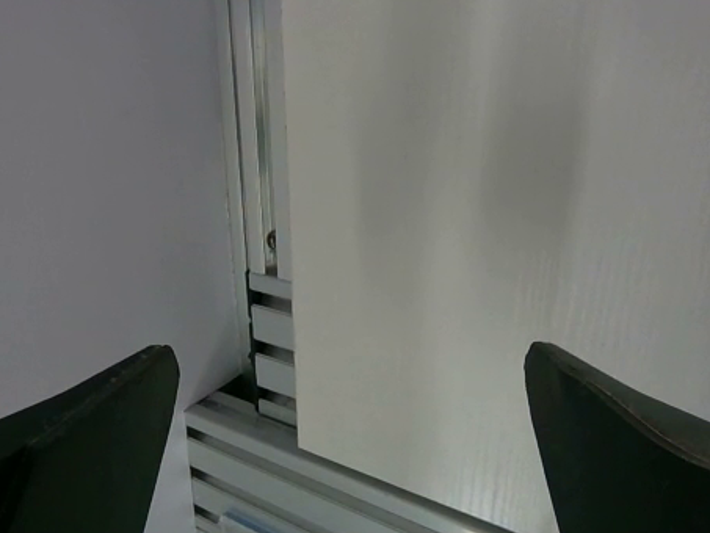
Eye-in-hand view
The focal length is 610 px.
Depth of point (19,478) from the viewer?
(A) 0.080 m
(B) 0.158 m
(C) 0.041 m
(A) 0.080 m
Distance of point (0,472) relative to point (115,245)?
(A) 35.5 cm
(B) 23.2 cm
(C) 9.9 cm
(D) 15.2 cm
(B) 23.2 cm
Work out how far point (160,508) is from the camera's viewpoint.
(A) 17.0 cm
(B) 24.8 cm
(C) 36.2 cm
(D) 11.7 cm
(C) 36.2 cm
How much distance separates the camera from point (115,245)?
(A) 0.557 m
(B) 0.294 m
(B) 0.294 m
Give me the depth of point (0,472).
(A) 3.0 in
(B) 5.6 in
(A) 3.0 in
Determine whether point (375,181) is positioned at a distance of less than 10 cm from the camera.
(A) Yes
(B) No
(B) No
